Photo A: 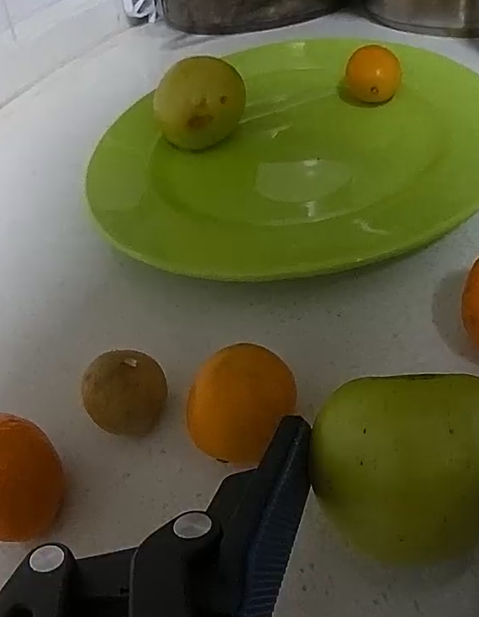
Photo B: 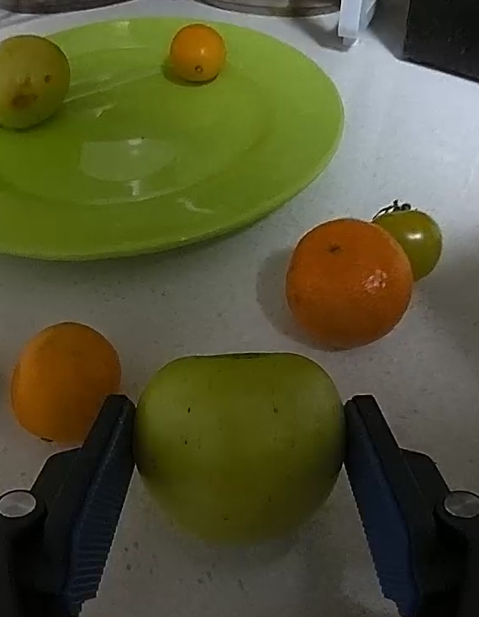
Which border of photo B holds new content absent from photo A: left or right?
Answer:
right
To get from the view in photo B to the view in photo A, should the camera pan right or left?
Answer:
left
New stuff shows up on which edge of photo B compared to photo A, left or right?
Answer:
right
